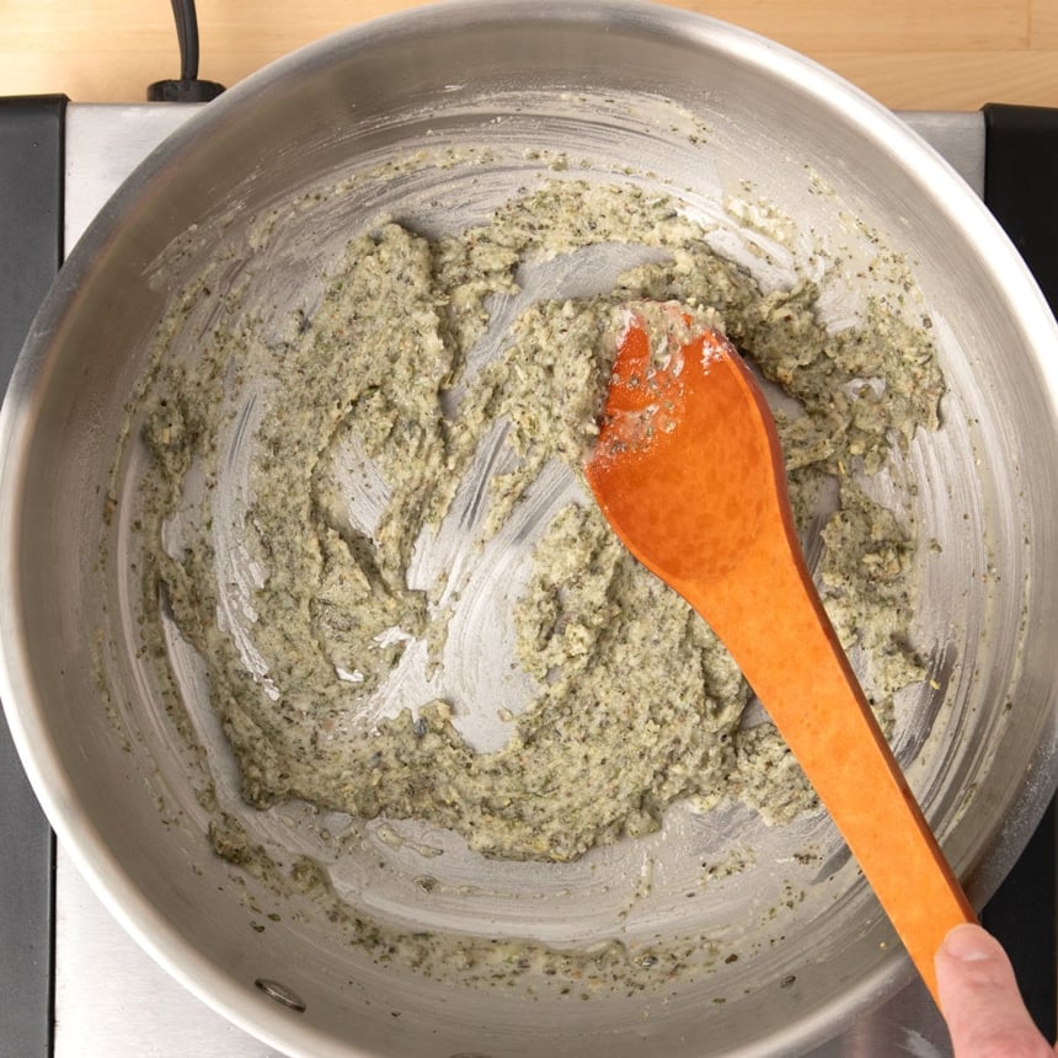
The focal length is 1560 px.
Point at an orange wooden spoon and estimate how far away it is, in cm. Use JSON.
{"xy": [758, 594], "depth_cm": 43.6}
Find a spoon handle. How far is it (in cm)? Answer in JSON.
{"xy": [835, 736], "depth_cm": 41.6}
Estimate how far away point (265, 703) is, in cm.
49.0
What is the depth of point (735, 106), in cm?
44.9
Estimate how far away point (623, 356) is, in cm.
47.2
